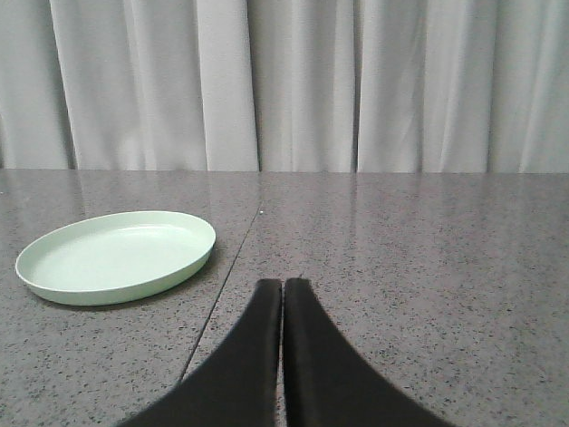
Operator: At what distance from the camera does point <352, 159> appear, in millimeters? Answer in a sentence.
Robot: Point <352, 159> sits 809 millimeters from the camera.
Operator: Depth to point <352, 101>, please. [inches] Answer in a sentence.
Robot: In camera coordinates, point <352, 101> has a depth of 31 inches.
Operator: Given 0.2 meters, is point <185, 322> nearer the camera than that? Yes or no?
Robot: No.
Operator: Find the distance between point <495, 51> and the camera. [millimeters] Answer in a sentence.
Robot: Seen from the camera, point <495, 51> lies at a depth of 749 millimeters.
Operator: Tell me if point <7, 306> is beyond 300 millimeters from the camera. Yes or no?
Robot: Yes.
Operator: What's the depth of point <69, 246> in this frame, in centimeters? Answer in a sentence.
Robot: Looking through the camera, point <69, 246> is about 48 centimeters away.
